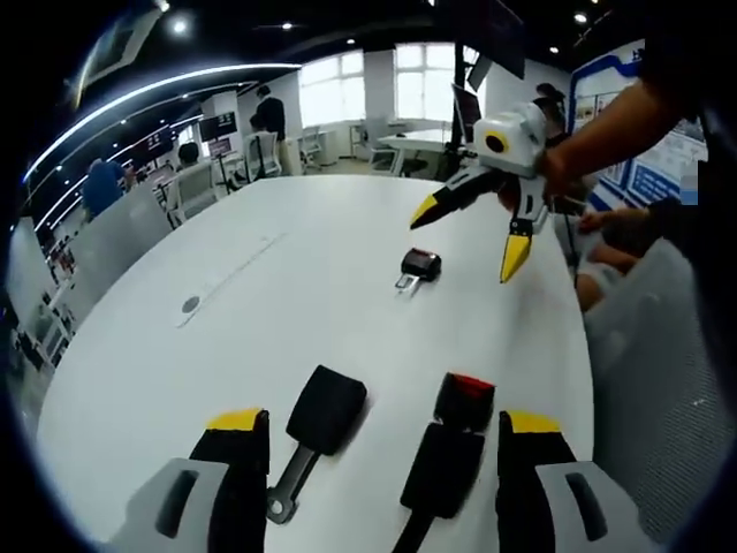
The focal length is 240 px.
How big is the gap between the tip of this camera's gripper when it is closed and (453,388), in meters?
0.102

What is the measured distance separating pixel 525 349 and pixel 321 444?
9.40 inches

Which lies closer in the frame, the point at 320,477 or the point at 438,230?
the point at 320,477

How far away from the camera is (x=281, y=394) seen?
8.84 inches

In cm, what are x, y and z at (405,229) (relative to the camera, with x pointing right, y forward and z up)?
(4.8, 46.1, 12.8)

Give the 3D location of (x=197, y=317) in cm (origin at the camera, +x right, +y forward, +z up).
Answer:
(-29.7, 31.2, -3.5)

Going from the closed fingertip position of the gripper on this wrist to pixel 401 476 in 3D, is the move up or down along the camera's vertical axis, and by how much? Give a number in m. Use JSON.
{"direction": "down", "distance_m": 0.093}

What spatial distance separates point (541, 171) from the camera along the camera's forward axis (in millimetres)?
204

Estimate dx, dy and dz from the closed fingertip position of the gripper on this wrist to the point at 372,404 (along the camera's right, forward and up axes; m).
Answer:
(-0.012, 0.101, -0.045)

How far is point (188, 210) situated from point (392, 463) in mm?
2526

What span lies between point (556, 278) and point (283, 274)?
1.508 ft

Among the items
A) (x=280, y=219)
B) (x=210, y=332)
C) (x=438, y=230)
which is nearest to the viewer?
(x=210, y=332)

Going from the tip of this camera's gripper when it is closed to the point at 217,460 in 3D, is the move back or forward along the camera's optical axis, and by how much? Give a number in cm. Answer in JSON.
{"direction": "back", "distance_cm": 6.2}

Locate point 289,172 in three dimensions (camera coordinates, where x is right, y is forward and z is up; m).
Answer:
(-1.322, 3.022, 1.787)

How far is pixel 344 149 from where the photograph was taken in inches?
158.69

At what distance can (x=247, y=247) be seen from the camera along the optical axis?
0.460 metres

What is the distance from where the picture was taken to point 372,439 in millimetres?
191

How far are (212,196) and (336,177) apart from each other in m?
1.887

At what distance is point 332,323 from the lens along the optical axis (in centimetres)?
29.5

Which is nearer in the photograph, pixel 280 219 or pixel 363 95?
pixel 280 219

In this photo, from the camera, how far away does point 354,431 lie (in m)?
0.197

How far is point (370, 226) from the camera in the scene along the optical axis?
18.78 inches

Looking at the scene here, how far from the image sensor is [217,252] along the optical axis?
0.460 meters

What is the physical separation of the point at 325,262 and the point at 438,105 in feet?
14.106

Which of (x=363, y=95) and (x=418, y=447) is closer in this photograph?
(x=418, y=447)

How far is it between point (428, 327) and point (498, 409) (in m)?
0.124

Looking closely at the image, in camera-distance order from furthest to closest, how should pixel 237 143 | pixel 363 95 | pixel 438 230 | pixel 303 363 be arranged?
pixel 363 95
pixel 237 143
pixel 438 230
pixel 303 363
